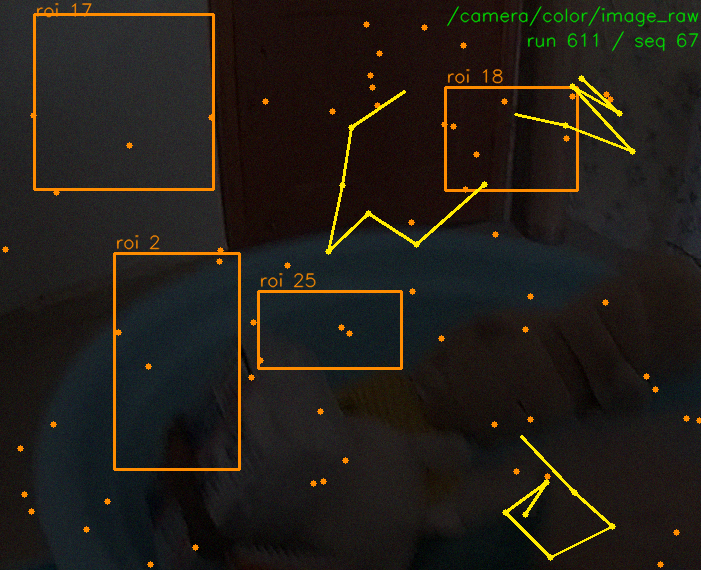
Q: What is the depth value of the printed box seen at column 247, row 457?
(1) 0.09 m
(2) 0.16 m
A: 2
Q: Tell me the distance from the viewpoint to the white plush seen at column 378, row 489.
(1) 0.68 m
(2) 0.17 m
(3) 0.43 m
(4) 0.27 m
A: 2
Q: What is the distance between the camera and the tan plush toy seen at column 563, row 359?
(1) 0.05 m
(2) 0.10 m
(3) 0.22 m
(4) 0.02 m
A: 3
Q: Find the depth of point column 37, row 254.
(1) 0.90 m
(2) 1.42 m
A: 2
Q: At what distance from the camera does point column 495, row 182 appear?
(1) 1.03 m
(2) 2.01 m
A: 2
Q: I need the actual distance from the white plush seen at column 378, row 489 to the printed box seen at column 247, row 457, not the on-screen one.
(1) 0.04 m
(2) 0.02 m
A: 1
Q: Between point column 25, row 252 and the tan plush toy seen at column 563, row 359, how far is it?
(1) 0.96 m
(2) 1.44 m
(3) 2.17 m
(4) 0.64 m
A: 2
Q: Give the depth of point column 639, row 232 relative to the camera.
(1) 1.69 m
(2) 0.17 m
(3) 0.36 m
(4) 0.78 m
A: 1
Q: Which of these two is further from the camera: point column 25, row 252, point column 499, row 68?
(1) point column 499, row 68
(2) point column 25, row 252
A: 1
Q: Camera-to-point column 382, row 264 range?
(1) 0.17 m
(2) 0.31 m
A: 2
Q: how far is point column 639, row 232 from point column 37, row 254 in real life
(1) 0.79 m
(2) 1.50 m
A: 2
